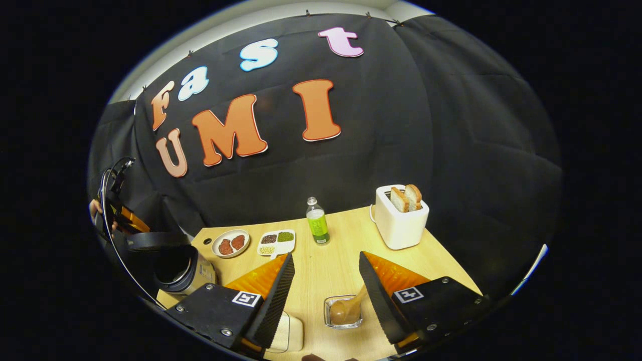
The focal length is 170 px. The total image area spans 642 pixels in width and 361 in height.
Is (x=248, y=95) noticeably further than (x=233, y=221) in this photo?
No

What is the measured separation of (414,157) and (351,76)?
0.537 meters

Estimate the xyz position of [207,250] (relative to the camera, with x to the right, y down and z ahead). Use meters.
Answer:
(-0.558, 0.369, 0.585)

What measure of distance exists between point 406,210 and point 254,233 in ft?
2.161

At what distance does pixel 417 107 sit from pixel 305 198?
0.773 meters

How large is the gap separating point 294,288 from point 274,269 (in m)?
0.385

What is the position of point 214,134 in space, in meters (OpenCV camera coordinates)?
(-0.485, -0.257, 0.586)

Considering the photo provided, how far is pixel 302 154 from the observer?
69.7cm

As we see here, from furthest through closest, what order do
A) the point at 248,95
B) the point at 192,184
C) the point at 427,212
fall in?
the point at 192,184 > the point at 248,95 > the point at 427,212

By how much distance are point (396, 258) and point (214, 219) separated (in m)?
0.945

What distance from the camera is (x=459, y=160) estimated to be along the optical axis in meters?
0.542

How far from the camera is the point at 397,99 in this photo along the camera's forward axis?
1.976ft

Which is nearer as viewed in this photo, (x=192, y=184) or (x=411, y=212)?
(x=411, y=212)

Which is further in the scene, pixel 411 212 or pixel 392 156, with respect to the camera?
pixel 392 156

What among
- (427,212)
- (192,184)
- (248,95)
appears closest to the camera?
(427,212)

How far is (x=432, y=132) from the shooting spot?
2.185 feet

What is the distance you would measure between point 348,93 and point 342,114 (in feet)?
0.386

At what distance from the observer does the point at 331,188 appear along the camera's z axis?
766 mm

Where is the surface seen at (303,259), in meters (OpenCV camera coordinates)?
(-0.063, 0.295, 0.503)

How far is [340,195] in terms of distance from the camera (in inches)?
30.90

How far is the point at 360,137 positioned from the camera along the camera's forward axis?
2.216 feet

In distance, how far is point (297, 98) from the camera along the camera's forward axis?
590 mm

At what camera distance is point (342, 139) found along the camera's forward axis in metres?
0.676
